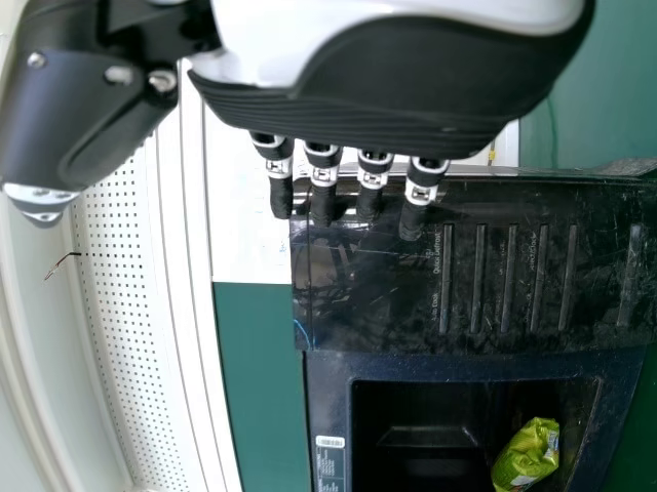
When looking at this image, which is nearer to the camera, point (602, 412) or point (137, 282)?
point (602, 412)

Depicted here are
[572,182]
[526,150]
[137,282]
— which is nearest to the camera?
[572,182]

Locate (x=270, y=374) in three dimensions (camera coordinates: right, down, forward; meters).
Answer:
(-0.173, 0.269, 0.730)

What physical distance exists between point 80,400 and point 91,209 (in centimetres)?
41.4

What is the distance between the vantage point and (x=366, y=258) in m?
0.219

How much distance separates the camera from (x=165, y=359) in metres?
0.732

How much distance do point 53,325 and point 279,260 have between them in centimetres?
48.8

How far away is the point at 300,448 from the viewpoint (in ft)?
2.471

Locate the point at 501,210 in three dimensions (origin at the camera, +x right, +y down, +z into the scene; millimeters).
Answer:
(77, -16, 197)

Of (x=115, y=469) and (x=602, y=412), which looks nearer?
(x=602, y=412)

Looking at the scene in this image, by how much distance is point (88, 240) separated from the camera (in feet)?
2.310

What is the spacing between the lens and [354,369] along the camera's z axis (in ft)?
0.815

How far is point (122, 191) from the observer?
2.240ft

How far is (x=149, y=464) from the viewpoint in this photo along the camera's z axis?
782 mm

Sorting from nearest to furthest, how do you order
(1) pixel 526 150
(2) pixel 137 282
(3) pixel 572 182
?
1. (3) pixel 572 182
2. (1) pixel 526 150
3. (2) pixel 137 282

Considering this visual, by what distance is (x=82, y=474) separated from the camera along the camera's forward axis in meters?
0.585

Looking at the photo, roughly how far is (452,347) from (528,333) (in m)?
0.046

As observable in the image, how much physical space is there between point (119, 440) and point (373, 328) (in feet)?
3.055

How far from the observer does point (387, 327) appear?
227mm

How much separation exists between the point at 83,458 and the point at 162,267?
46.6 cm

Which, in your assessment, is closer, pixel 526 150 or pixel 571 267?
pixel 571 267

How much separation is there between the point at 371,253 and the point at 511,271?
0.262ft

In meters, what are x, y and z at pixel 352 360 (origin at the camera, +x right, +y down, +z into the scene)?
(-0.003, 0.079, 0.247)
